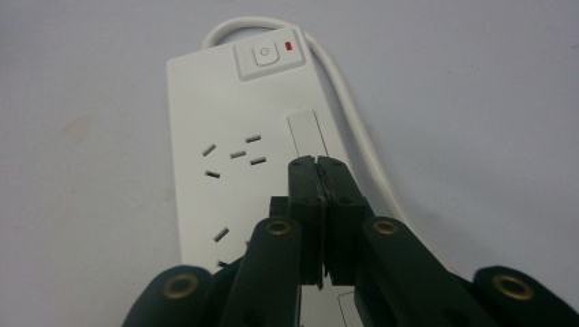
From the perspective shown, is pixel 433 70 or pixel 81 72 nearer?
pixel 433 70

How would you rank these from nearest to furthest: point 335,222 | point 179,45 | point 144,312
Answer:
point 144,312 → point 335,222 → point 179,45

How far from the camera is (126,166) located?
0.181 meters

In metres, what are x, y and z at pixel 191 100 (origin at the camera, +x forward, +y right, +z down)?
(0.166, -0.054, -0.035)

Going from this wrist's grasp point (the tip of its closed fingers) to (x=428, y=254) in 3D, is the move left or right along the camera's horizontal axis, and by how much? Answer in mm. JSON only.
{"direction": "right", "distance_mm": 20}

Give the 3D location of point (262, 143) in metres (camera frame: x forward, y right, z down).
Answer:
(0.149, -0.013, -0.010)

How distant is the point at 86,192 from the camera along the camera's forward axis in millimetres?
177

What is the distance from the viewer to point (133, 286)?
15.2 centimetres

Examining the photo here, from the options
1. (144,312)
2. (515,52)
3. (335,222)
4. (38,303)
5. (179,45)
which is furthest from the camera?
(179,45)

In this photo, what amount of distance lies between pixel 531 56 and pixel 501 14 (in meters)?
0.037

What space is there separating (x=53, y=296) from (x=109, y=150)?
8.5cm

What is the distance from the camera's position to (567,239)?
0.138 meters

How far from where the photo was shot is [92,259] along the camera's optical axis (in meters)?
0.161

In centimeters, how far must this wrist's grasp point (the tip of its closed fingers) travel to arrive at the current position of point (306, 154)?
3.3

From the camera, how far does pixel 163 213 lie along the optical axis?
0.166 meters

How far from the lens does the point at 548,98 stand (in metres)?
0.166

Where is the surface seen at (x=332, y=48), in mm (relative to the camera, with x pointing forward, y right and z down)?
(198, 29, -77)

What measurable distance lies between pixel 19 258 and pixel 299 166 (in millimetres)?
178

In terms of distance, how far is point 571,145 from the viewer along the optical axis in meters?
0.155

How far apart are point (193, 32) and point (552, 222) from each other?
0.247 m

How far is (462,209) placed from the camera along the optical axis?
14.8 centimetres

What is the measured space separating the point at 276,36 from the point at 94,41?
0.154m

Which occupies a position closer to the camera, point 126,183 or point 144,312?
point 144,312

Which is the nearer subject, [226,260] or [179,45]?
[226,260]

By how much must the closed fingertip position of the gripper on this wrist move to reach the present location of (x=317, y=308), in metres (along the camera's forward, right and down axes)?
(0.005, 0.002, 0.051)

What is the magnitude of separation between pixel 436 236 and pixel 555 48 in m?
0.142

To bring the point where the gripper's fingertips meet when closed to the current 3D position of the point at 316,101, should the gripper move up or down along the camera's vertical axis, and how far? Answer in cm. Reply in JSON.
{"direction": "up", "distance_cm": 3.9}
